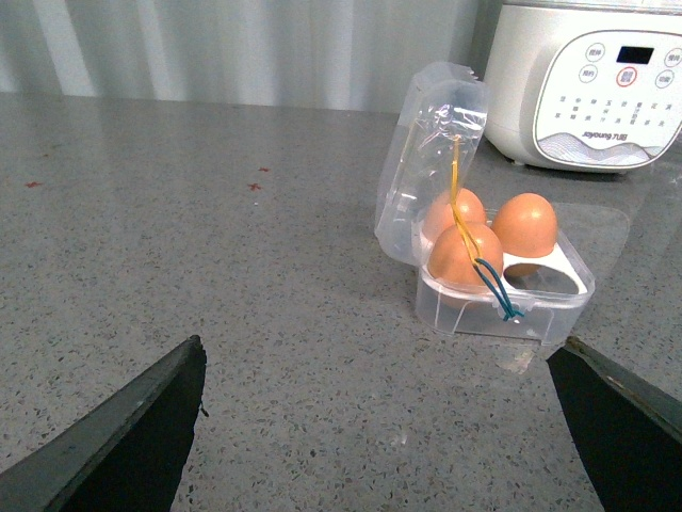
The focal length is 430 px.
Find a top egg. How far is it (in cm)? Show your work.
Pixel: (524, 224)
Edge pixels: (512, 198), (542, 256)
Size in the image = √((542 − 512)² + (256 − 198)²) = 65 px
True size ≈ 4.3 cm
Depth = focal length × true size ÷ size in the image = 430 × 4.3 ÷ 65 = 28.4 cm
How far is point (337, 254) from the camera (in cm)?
31.9
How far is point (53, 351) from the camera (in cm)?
22.3
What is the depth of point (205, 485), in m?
0.168
